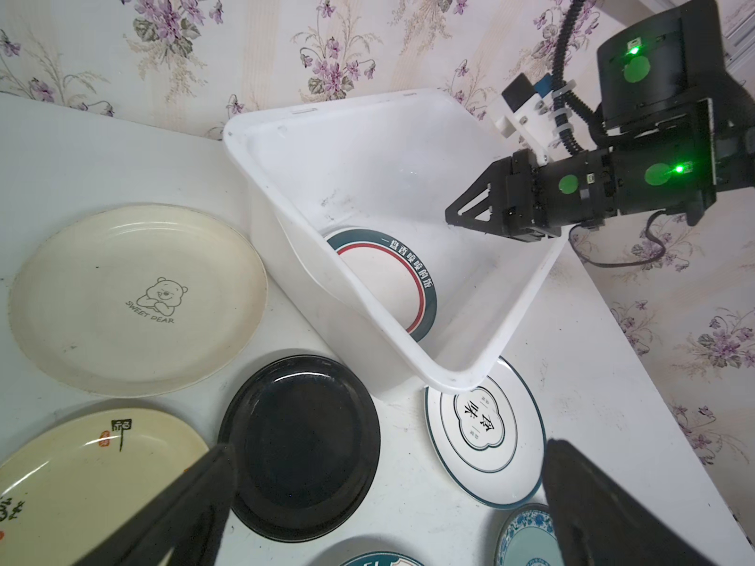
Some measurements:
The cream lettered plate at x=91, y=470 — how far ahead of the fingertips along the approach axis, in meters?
Around 0.097 meters.
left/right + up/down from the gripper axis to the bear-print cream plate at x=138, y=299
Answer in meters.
Left 0.250 meters; down 0.072 meters.
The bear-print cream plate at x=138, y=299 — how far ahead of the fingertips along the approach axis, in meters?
Around 0.218 meters.
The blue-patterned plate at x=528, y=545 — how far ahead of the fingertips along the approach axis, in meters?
Around 0.127 meters.
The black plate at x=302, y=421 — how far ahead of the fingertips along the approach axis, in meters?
Around 0.164 meters.
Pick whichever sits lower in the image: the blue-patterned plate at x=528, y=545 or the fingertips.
The blue-patterned plate at x=528, y=545.
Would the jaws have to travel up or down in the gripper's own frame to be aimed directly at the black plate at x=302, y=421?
Down.
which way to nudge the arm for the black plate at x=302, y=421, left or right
Left.
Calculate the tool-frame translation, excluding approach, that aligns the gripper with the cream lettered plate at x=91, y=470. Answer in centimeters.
Left 22.7 centimeters; down 14.2 centimeters.
